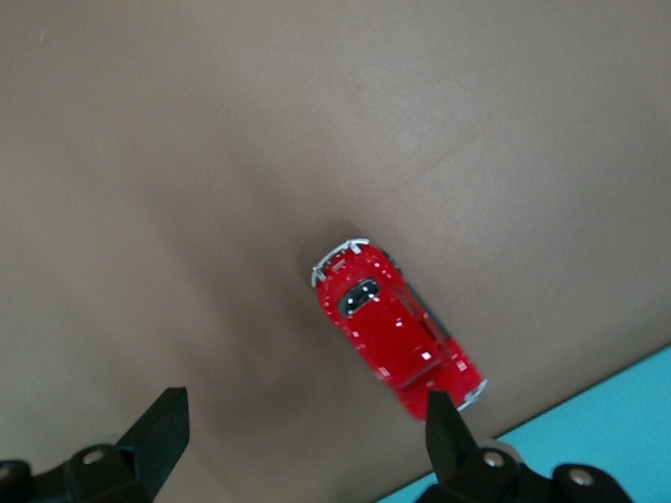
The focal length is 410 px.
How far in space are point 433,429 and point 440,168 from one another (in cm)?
13.7

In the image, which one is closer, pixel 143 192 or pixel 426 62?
pixel 426 62

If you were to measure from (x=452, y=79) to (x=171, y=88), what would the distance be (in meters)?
0.153

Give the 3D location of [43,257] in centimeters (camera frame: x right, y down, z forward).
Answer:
(-18.0, 0.3, 24.6)

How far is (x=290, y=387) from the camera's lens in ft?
0.816

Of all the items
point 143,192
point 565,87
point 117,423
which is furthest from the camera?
point 117,423

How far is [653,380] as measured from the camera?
231 mm

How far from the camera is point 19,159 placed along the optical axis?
0.236m

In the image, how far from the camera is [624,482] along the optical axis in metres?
0.244

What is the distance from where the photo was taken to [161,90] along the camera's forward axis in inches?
8.80

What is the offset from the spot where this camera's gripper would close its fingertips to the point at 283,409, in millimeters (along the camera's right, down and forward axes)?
(-23, 37, 88)

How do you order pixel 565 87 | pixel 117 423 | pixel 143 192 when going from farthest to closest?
pixel 117 423 > pixel 143 192 > pixel 565 87

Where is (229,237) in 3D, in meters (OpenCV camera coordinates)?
(-0.063, -0.009, 0.235)

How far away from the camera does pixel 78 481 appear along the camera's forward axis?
97mm

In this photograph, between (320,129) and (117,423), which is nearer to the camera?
(320,129)

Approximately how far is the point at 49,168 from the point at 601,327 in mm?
332

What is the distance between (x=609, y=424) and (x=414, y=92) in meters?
0.224

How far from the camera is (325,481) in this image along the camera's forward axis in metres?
0.259

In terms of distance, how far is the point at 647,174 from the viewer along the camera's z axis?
0.213 meters

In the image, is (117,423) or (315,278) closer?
(315,278)

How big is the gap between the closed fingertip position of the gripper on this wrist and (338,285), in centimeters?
6.7

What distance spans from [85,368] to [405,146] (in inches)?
9.47

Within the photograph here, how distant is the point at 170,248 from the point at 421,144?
0.513ft

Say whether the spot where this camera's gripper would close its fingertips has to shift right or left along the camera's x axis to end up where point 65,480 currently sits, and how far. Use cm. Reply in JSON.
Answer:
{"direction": "left", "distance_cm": 5.6}

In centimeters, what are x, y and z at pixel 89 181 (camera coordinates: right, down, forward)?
(-14.5, -4.2, 23.5)

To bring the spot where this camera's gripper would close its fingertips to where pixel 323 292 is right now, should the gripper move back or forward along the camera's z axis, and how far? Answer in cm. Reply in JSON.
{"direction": "forward", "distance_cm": 5.9}

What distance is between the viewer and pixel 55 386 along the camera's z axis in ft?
0.855
